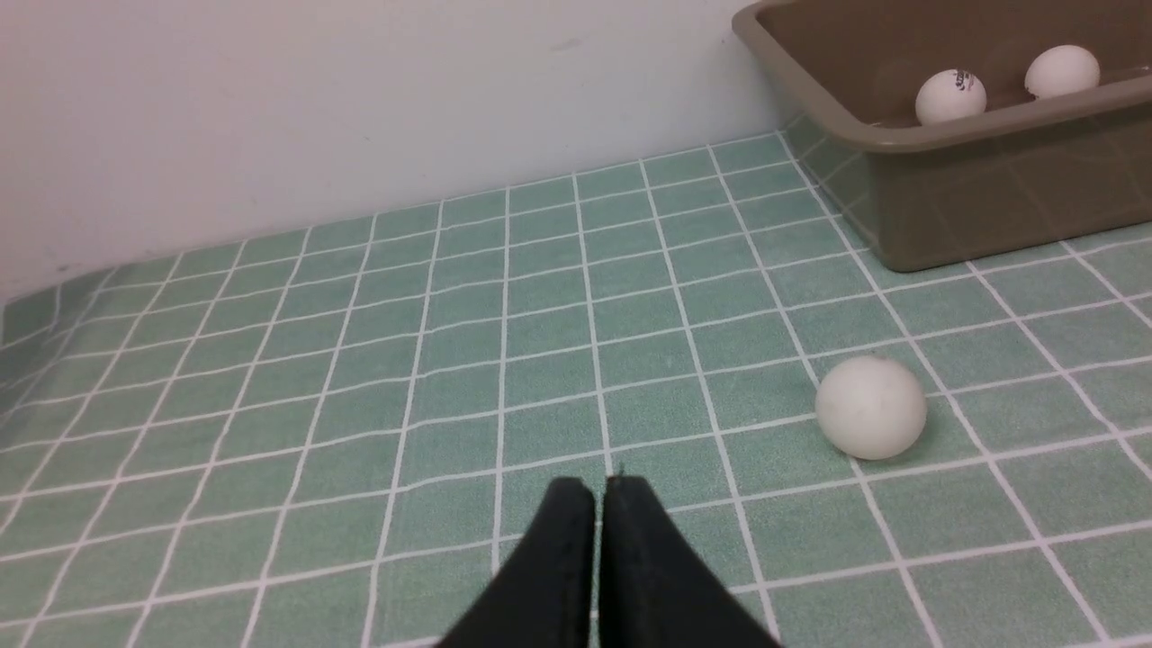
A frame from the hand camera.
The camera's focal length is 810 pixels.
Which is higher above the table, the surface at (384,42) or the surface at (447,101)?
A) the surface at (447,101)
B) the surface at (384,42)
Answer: B) the surface at (384,42)
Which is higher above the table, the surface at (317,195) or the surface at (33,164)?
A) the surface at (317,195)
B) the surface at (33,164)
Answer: B) the surface at (33,164)
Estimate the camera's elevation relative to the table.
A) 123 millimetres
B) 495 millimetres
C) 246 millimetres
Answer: C) 246 millimetres
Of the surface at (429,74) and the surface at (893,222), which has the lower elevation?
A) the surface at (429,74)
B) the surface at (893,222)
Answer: B) the surface at (893,222)
